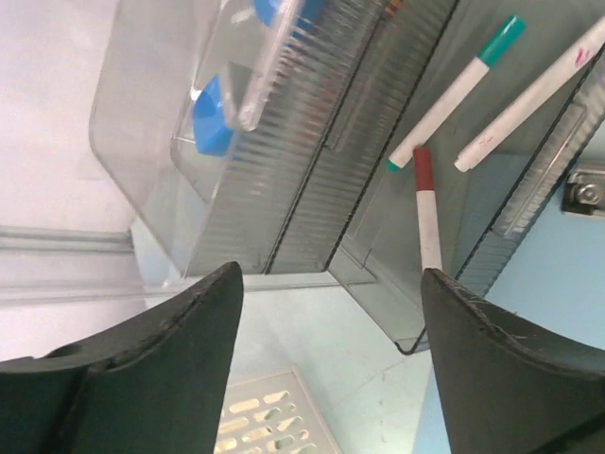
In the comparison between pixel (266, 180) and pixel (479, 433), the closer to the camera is pixel (479, 433).
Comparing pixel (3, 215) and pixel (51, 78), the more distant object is pixel (3, 215).
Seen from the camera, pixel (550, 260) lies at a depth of 22 centimeters.
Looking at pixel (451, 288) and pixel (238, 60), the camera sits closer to pixel (451, 288).
